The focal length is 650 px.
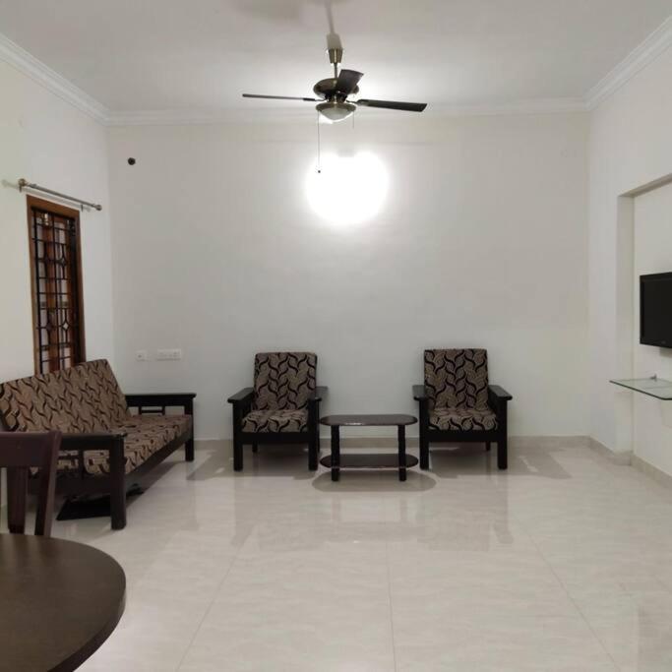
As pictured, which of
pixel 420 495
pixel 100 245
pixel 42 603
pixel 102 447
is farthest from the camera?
pixel 100 245

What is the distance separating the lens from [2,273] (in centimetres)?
403

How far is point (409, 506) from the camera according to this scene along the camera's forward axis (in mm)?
4203

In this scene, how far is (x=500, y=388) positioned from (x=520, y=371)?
388 mm

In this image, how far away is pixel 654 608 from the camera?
2.74 meters

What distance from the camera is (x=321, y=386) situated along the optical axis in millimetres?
5734

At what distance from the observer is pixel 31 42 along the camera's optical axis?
4.06 m

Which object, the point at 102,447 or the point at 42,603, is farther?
the point at 102,447

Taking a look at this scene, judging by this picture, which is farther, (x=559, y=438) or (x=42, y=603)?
(x=559, y=438)

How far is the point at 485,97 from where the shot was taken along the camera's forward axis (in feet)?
17.5

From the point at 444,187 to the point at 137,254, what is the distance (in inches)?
109

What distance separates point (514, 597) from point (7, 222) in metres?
3.65

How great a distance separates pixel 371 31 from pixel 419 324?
2.51 metres

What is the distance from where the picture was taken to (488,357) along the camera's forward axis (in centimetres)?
566

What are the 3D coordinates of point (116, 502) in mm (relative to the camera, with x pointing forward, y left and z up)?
(3785, 1287, -975)

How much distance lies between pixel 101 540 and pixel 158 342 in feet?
8.00

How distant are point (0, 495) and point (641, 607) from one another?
11.8 ft

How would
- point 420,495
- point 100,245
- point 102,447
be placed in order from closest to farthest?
point 102,447
point 420,495
point 100,245

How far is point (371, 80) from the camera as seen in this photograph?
4871 mm

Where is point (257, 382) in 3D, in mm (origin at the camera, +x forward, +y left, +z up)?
(5559, 678, -398)

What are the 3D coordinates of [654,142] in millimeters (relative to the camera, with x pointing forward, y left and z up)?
(4230, -2090, 1271)

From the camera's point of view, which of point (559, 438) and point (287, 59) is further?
point (559, 438)

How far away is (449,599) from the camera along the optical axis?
9.39ft
